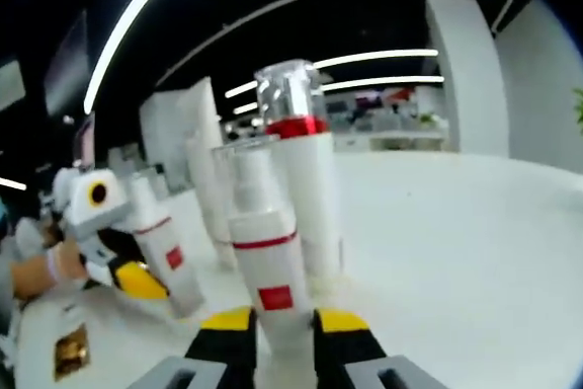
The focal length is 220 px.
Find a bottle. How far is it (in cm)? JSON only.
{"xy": [261, 218], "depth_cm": 8.8}
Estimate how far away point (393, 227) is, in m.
0.252
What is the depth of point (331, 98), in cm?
421.2
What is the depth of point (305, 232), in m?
0.149
